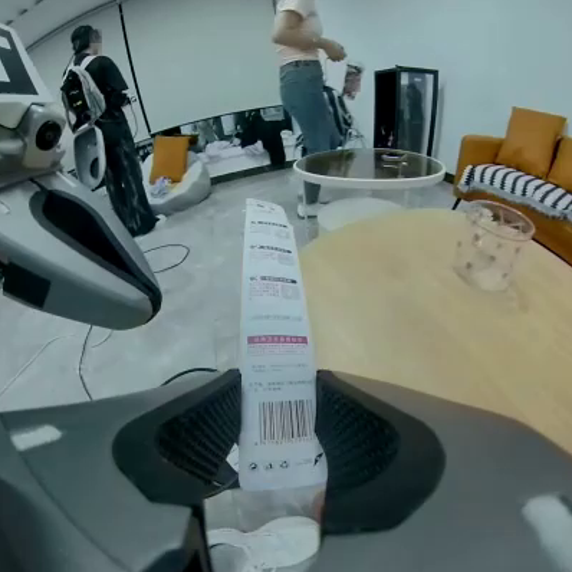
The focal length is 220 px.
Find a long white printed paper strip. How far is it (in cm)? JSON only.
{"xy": [280, 453], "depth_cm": 8.7}
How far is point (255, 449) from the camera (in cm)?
8.6
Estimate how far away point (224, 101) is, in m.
2.21
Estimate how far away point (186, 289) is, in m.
1.03
